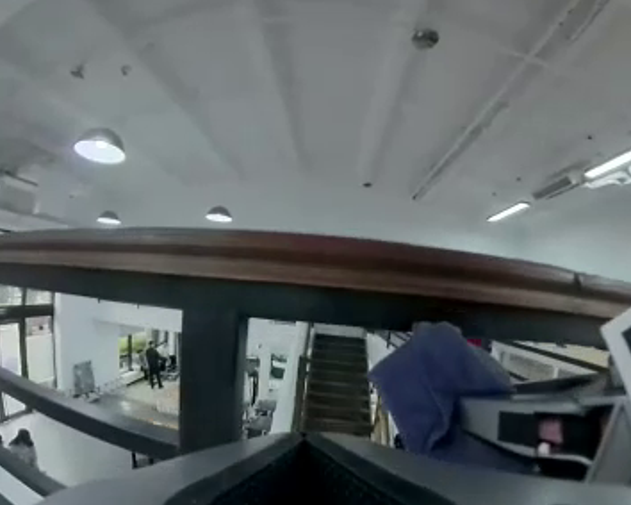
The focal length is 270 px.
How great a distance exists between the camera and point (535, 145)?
3.442m

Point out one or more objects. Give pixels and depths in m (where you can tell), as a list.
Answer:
- handrail (262, 259)
- cloth (430, 384): 0.186 m

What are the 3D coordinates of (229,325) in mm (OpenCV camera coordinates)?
(-81, 67, 238)

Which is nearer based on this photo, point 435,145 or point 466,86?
point 466,86

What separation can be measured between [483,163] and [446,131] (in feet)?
3.328

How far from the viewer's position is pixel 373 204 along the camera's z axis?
21.527 feet

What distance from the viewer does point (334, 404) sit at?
14.611 ft

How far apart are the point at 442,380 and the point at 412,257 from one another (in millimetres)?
105

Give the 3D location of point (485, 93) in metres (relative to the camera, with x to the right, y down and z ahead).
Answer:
(2.164, -2.102, 3.003)

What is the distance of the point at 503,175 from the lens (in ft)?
14.989

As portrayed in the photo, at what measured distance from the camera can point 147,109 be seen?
3.631 metres

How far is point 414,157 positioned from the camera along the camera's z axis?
5016 millimetres

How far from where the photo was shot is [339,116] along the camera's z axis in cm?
417.1

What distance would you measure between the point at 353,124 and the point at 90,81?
3.927m

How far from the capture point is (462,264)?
22.4cm

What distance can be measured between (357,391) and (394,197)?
179.39 inches

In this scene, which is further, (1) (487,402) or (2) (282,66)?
(2) (282,66)

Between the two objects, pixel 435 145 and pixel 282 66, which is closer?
pixel 282 66
